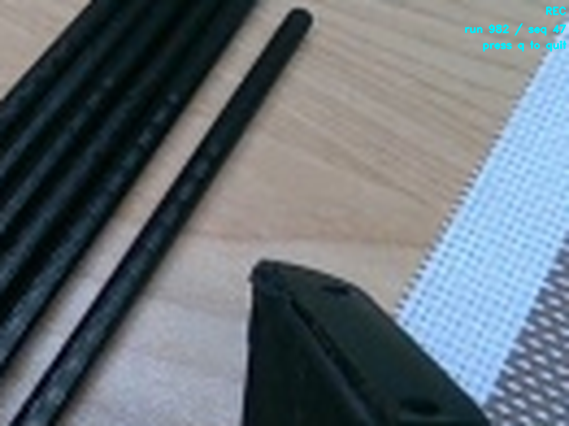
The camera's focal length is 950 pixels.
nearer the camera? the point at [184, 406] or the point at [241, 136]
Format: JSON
{"result": "point at [184, 406]"}

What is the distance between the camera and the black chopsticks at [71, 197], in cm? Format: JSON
{"result_cm": 13.3}

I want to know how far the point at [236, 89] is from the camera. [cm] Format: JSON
{"result_cm": 15.4}

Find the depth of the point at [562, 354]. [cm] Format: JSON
{"result_cm": 13.4}

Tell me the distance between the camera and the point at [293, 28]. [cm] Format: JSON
{"result_cm": 16.2}

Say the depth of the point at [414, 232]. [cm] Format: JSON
{"result_cm": 14.3}

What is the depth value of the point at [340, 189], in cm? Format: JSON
{"result_cm": 14.6}

